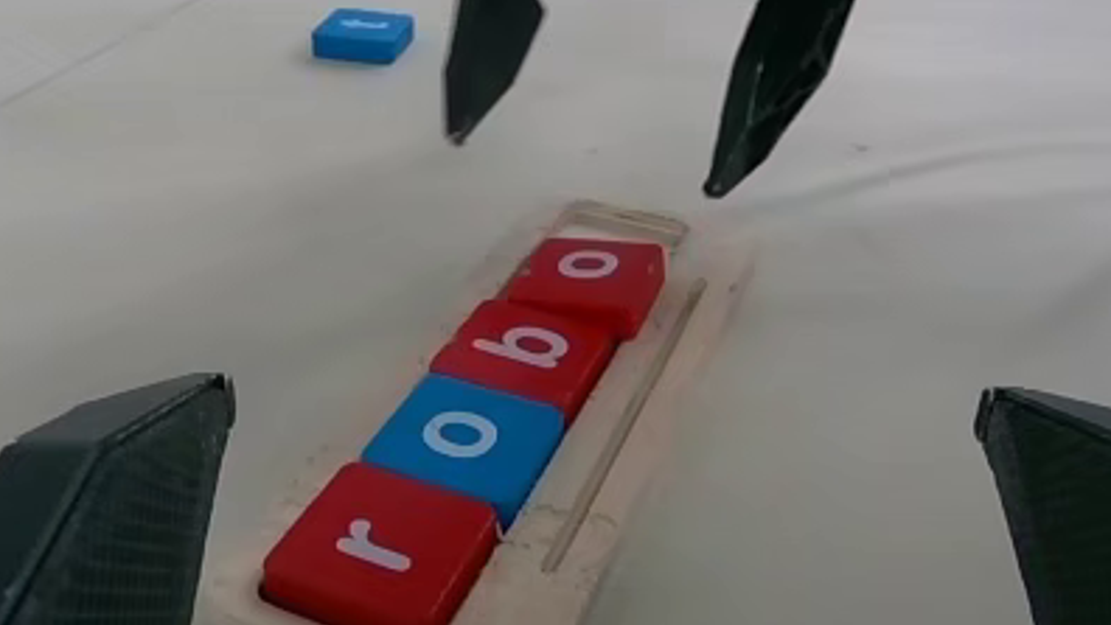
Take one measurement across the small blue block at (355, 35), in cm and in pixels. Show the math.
Actual size ≈ 3.6 cm
Opposite edges: (316, 32), (411, 40)
Size in the image = √((411 - 316)² + (40 - 32)²) = 95 px
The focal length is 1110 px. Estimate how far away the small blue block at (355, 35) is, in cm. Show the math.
Distance from the camera = focal length · actual size / size in the image = 1110 · 3.6 / 95 = 42.1 cm
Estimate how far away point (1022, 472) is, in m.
0.10
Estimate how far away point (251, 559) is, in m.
0.19
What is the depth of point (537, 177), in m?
0.34
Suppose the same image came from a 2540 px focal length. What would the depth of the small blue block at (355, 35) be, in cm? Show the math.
Distance from the camera = focal length · actual size / size in the image = 2540 · 3.6 / 95 = 96.3 cm
